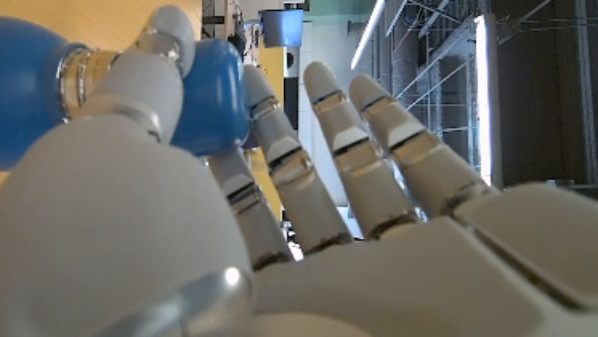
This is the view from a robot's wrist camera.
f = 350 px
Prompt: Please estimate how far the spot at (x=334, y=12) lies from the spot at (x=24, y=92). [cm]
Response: 607.2

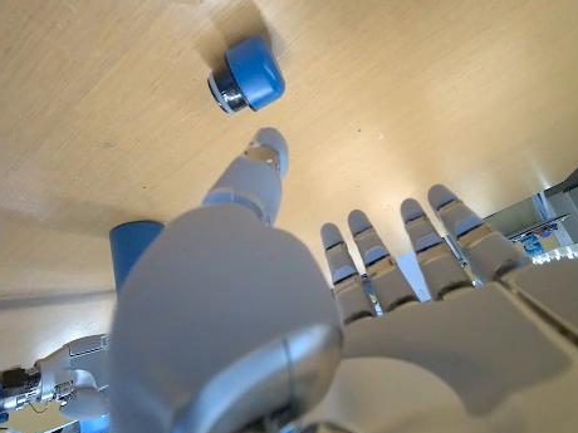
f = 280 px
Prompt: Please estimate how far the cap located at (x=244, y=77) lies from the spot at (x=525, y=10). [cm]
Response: 29.8

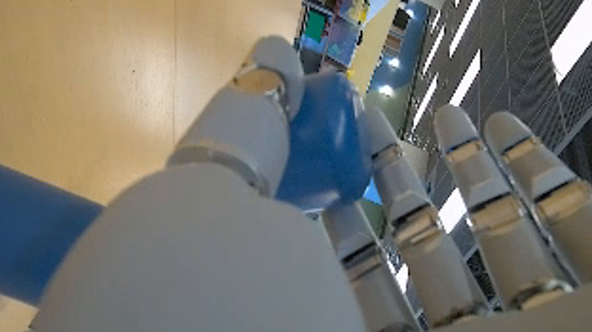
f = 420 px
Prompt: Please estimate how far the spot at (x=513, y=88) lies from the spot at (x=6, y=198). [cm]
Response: 511.1

